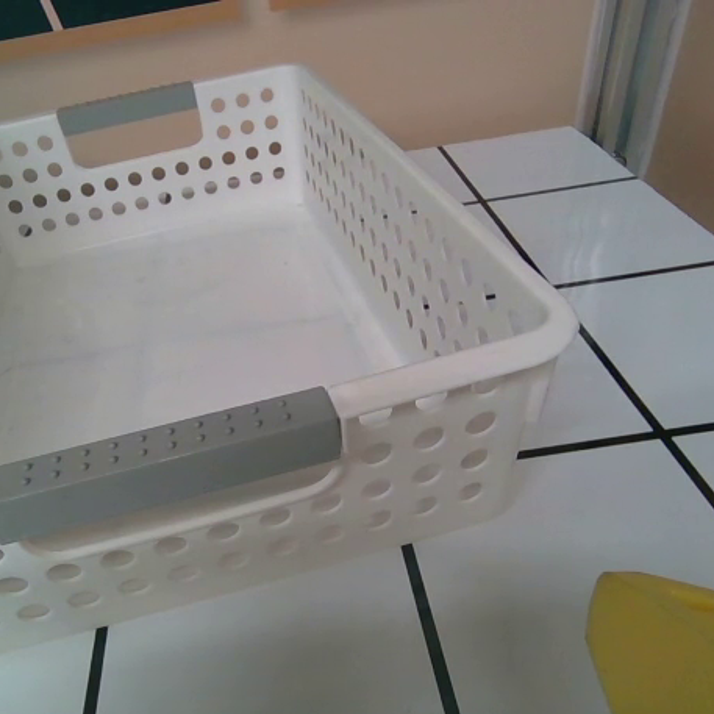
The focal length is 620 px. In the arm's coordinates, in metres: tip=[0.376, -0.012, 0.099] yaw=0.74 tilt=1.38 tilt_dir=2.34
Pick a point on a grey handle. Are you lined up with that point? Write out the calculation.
Grey handle: pixel (164, 461)
Where the gripper would land if lowered vertically: below the picture
Error right in the picture: about -0.026 m
Error up in the picture: about 0.043 m
Picture right, in the arm's axes = (cos(yaw), sin(yaw)) = (cos(0.74), sin(0.74)) = (0.738, 0.674)
Picture up, in the arm's axes = (-sin(yaw), cos(yaw)) = (-0.674, 0.738)
Move = error right * picture right + error up * picture up = -0.026 * (0.738, 0.674) + 0.043 * (-0.674, 0.738) = (-0.048, 0.014) m
Target = tip + move = (0.376, -0.012) + (-0.048, 0.014) = (0.328, 0.002) m
Distance to move = sqrt((-0.048)^2 + 0.014^2) = 0.050 m
Lined up (within 0.02 m)? 0.050 >= 0.02, so no
